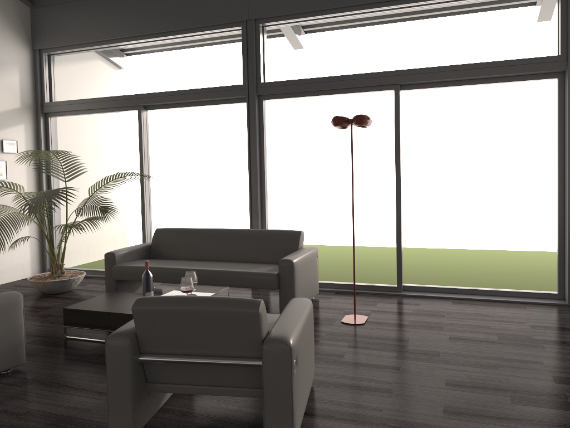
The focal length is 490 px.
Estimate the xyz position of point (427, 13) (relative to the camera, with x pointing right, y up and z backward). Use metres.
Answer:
(1.93, 2.46, -6.68)

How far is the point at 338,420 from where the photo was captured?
2.60 m

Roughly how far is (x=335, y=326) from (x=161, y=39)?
13.5ft

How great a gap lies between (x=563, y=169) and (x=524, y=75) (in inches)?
38.8

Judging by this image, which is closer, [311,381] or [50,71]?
[311,381]

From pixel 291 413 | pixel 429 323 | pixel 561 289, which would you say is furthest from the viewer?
pixel 561 289

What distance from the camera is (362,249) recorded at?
8.33 m

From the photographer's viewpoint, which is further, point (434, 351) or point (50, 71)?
point (50, 71)

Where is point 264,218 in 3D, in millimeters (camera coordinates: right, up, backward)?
(-244, -278, -5761)

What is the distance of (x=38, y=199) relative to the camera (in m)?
5.04

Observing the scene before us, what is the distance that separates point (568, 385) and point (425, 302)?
6.41 feet

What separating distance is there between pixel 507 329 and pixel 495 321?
0.21m

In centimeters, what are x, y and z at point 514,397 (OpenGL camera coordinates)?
(131, -116, -282)

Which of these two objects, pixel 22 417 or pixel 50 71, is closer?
pixel 22 417

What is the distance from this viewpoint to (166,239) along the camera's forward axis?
562 cm

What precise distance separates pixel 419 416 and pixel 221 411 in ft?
3.53

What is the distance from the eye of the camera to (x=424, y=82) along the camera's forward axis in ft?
16.7

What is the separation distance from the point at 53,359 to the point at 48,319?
1168 mm

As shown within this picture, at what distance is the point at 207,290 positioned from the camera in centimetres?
412

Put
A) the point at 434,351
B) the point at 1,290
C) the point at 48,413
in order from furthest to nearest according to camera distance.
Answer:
the point at 1,290
the point at 434,351
the point at 48,413

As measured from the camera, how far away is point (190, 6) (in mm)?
5857

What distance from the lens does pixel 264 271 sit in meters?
4.53

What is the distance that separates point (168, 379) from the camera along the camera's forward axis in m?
2.51
